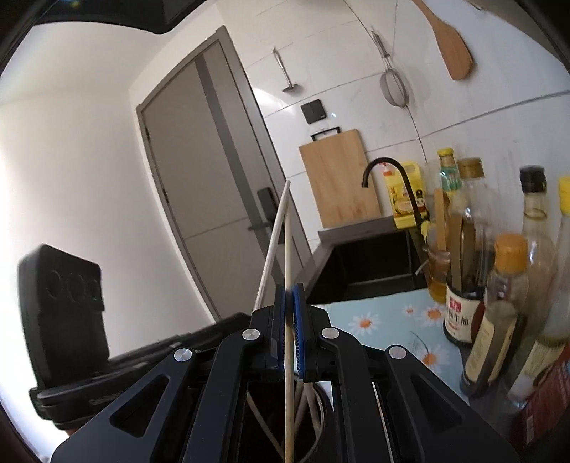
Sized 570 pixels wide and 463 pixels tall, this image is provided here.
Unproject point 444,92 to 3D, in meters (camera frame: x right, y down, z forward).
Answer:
(0.323, -0.293, 0.282)

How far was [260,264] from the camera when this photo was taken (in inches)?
46.33

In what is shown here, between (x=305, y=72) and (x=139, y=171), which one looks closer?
(x=305, y=72)

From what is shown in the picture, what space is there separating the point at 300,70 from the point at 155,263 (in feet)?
4.57

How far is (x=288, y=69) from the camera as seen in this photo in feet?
2.46

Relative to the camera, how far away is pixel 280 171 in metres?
0.94

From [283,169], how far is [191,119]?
0.65 m

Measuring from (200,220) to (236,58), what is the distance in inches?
37.09

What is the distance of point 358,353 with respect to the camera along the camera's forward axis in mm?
66

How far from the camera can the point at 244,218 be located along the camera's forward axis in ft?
3.66

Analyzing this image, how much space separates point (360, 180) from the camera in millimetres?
800

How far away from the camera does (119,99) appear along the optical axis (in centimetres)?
107.1

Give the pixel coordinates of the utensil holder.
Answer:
(320, 421)

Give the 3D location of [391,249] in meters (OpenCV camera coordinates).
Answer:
(0.404, 0.048, 0.763)

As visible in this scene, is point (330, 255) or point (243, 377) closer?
point (243, 377)

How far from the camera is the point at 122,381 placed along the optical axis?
2.48 inches

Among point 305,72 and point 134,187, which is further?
point 134,187
